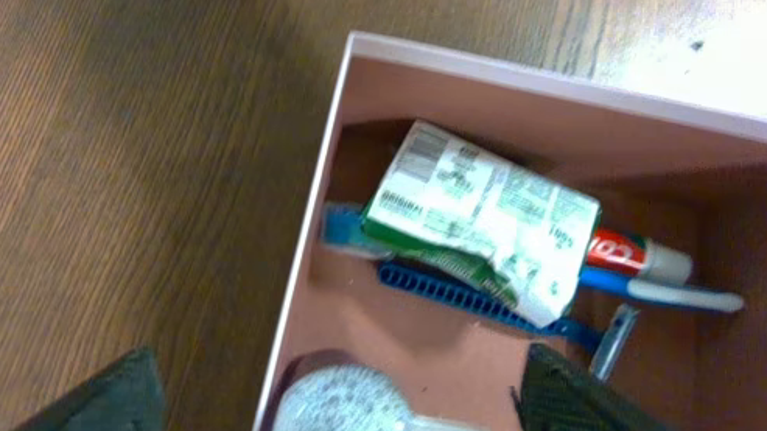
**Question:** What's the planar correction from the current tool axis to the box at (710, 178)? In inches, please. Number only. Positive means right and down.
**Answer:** (6.5, 0.8)

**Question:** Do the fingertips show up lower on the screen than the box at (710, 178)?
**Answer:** yes

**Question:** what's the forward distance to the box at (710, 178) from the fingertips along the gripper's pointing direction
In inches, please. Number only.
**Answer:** 5.3

